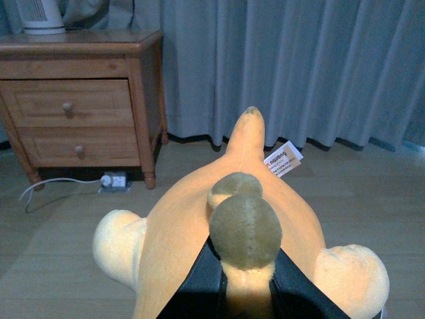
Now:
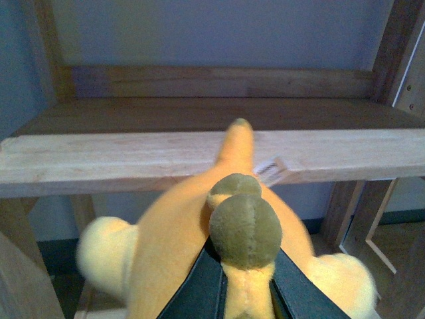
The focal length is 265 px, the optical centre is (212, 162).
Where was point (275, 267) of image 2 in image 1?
on the gripper
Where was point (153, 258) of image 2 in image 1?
moved
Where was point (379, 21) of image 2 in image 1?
out of view
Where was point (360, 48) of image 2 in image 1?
out of view
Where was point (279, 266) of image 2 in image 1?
on the gripper
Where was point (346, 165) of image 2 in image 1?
out of view
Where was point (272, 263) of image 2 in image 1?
on the gripper
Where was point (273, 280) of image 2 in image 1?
on the gripper
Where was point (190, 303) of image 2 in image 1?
on the gripper
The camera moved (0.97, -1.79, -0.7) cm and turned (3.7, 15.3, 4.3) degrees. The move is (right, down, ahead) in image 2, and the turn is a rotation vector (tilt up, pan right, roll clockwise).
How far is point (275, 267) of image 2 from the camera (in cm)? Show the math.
Match in image 1: it moves with the camera, so can't triangulate
Depth by eye ≈ 7.0 cm
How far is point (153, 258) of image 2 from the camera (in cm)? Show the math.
Match in image 1: it moved, so can't triangulate
Depth by eye ≈ 11.5 cm
